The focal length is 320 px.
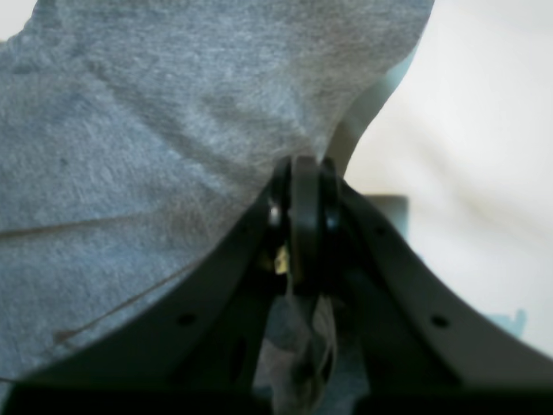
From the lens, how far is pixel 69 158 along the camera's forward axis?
0.162 m

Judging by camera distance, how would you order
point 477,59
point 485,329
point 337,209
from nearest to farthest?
point 485,329 < point 337,209 < point 477,59

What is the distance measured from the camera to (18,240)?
0.170 m

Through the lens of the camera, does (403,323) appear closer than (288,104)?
Yes

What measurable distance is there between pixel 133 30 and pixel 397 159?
13.8cm

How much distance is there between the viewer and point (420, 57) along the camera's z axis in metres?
0.141

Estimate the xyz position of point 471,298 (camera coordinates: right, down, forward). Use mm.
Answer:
(103, 48, 156)

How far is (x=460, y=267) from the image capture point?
0.508 ft

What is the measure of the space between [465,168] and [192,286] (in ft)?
0.459

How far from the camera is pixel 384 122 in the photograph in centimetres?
14.7

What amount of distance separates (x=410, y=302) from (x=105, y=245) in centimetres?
15.1

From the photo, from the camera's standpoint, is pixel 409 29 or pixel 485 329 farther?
pixel 409 29

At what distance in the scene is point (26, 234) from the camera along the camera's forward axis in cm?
16.9

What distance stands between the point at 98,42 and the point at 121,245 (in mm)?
95

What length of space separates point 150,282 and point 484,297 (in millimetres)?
170

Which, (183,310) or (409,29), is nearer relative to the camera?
(183,310)

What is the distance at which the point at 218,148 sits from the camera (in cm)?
15.2

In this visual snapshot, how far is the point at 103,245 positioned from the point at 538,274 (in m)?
0.218

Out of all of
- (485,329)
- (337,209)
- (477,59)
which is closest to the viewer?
(485,329)

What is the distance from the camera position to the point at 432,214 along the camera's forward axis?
154mm

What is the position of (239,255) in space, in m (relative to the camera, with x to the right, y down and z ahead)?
(-0.009, 0.011, 0.078)

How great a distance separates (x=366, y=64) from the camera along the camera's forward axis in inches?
5.39

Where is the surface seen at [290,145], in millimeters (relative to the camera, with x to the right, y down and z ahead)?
(7, -28, 145)
